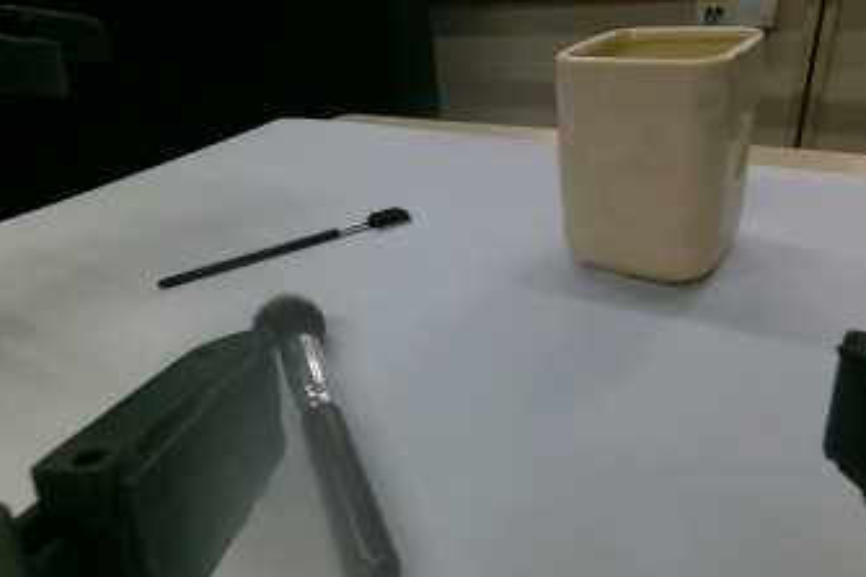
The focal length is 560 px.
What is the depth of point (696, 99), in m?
0.229
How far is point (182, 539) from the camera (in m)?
0.064
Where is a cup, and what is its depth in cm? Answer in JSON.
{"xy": [655, 84], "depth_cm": 23.2}
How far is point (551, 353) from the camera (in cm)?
25.6
